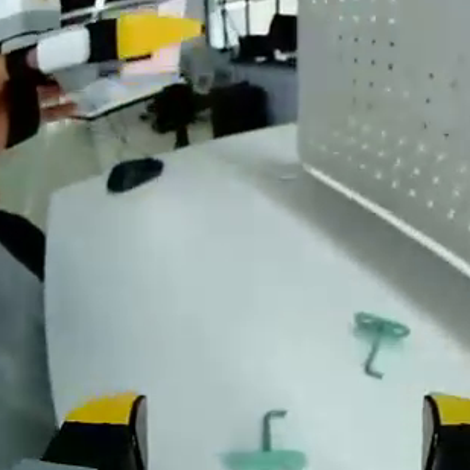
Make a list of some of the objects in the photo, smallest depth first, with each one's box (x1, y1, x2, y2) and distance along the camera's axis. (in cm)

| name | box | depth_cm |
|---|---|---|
| green metal hook | [354, 312, 411, 379] | 23.5 |
| black computer mouse | [106, 158, 164, 193] | 45.4 |

